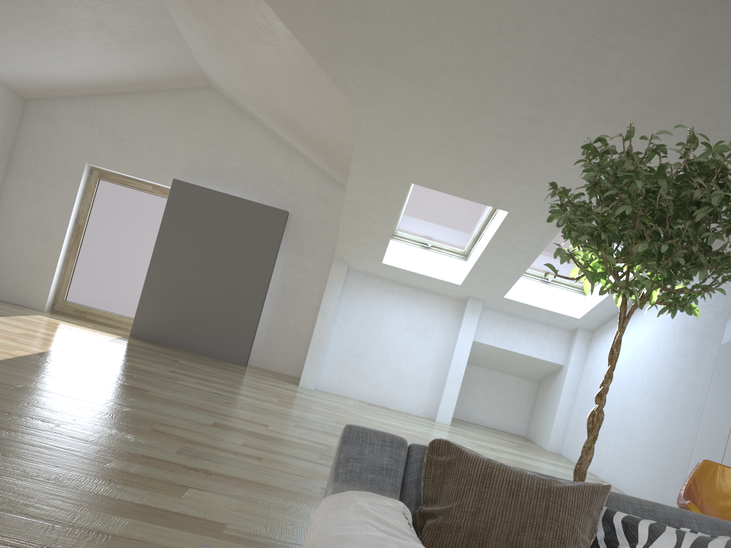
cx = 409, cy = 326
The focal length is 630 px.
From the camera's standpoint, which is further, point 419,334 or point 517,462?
point 419,334

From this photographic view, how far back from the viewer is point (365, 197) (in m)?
6.76

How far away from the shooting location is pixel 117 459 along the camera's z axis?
321 centimetres

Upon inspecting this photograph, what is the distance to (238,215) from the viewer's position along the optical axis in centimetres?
877

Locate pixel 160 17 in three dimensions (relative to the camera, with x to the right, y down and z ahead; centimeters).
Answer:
(-272, -337, 691)

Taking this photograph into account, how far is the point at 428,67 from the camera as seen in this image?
4914 millimetres

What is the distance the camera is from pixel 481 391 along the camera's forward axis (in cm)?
947

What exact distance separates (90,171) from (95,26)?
260cm

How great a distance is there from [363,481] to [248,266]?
7.41 metres

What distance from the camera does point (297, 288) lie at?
9177mm

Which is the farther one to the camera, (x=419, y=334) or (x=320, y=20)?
(x=419, y=334)

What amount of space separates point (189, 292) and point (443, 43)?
5.44 meters

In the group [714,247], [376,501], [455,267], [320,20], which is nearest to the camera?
[376,501]

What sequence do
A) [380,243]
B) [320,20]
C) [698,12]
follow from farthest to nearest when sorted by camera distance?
1. [380,243]
2. [320,20]
3. [698,12]

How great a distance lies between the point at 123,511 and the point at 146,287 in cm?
666

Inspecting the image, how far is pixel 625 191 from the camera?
2.21 metres

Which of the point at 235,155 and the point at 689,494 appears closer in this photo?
the point at 689,494

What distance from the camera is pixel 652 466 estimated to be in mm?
6291

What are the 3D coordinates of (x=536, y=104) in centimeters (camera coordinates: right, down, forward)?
(101, -177, 503)

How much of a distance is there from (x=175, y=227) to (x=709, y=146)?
305 inches

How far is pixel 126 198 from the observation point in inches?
359

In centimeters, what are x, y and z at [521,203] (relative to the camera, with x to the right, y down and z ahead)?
(111, -122, 628)

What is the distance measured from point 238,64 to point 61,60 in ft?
8.31
